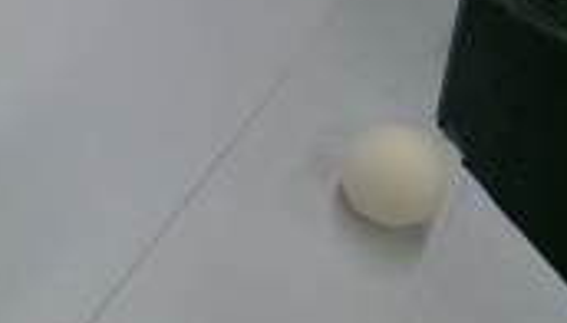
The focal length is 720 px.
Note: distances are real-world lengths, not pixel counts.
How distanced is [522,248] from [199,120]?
14.5cm

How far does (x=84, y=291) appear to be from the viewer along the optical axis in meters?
0.25

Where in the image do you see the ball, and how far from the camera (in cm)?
[393,173], 28.4 cm

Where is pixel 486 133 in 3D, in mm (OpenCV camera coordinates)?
(28, -4, 109)

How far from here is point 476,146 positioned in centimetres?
11.1

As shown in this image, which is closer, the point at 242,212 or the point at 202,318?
the point at 202,318

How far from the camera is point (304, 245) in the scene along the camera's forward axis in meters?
0.29

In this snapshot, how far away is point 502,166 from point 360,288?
190 mm

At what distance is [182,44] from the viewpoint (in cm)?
33.2

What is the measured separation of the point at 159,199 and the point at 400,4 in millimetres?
193

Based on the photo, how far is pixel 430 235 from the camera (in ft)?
1.04

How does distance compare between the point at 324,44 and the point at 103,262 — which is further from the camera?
the point at 324,44

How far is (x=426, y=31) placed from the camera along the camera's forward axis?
0.40 meters

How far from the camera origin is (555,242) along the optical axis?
98 millimetres

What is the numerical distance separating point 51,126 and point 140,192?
0.05 m

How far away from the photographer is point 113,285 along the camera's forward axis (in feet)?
0.83

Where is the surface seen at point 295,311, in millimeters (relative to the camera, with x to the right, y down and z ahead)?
(3, 54, 275)

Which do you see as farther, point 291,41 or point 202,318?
point 291,41
